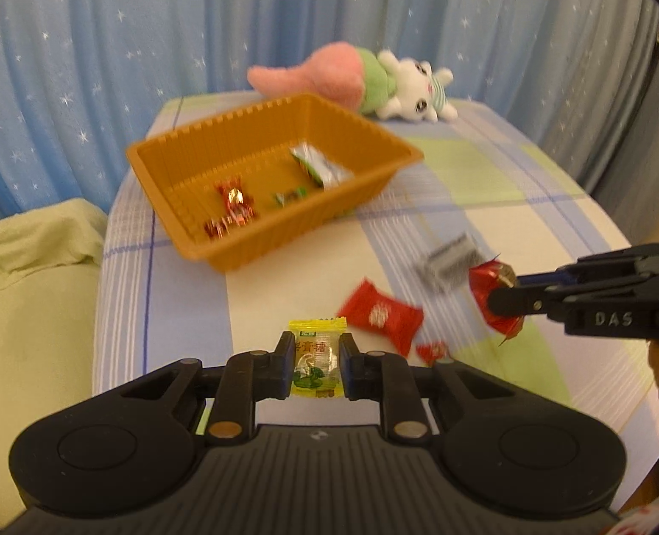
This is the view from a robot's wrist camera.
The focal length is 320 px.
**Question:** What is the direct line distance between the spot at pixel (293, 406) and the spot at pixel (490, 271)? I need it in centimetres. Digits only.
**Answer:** 16.6

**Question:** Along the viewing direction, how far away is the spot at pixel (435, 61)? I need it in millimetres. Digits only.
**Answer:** 674

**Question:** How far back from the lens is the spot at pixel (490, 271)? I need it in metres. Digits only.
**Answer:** 0.188

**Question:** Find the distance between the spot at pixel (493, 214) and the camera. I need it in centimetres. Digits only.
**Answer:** 38.8

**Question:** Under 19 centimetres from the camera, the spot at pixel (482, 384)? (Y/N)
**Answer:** Y

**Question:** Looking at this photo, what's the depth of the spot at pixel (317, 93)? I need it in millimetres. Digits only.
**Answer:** 451

